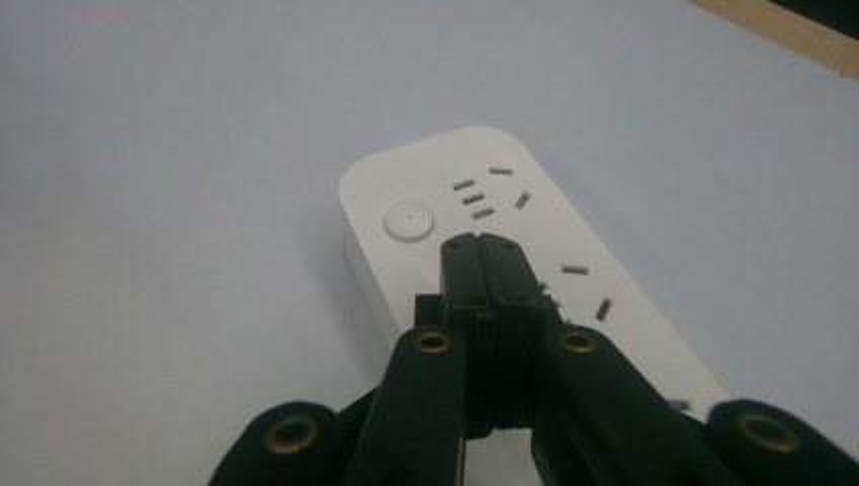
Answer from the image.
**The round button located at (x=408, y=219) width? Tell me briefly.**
Something like 1.4 cm.

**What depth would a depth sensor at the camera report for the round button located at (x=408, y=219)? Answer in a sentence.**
It's 13.2 cm away.

